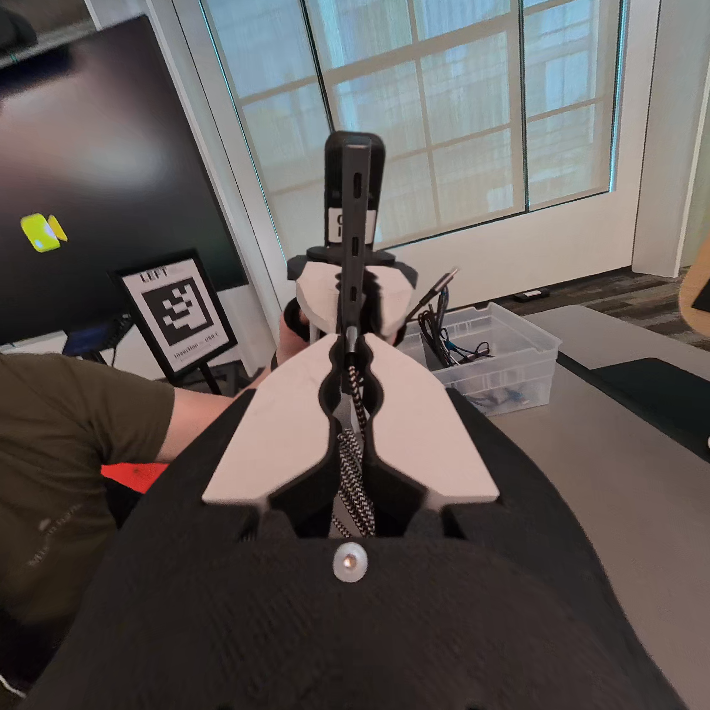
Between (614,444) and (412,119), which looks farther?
(412,119)

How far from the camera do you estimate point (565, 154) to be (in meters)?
2.55

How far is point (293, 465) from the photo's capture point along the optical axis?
7.1cm

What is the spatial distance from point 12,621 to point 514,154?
3.44 metres

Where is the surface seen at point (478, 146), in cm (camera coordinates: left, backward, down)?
(-105.1, -253.0, -177.0)

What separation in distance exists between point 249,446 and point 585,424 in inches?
17.70

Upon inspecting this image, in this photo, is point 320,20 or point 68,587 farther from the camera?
point 320,20

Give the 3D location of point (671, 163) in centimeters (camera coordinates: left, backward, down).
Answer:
(-244.7, -230.2, -148.2)

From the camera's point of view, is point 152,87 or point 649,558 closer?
point 649,558

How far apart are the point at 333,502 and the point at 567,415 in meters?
0.33

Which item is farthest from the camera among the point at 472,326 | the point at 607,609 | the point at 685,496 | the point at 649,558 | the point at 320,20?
the point at 320,20

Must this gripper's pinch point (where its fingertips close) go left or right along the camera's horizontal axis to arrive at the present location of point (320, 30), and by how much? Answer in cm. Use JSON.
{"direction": "left", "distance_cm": 26.1}

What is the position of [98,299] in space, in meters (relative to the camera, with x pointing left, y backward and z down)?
(1.241, -1.439, -0.269)

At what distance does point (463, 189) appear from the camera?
2.65m

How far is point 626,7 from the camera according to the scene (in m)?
2.15

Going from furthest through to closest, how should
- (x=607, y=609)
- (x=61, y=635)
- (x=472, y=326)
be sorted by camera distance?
(x=472, y=326) > (x=61, y=635) > (x=607, y=609)

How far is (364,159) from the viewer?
3.93 inches

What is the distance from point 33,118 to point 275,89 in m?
1.82

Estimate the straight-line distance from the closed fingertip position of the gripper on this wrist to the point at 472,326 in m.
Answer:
0.49

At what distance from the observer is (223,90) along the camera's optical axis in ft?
7.55

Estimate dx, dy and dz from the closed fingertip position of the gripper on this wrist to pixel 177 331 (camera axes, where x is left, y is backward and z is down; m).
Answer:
(0.486, -0.673, -0.057)

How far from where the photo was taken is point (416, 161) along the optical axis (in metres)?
2.57

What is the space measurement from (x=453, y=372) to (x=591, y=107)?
3.39 metres

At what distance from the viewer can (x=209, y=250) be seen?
4.411 feet

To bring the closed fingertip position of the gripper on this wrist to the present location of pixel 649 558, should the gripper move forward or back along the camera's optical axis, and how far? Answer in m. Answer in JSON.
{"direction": "forward", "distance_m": 0.098}

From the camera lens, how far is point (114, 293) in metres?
1.43

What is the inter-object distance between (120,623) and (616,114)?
3751mm
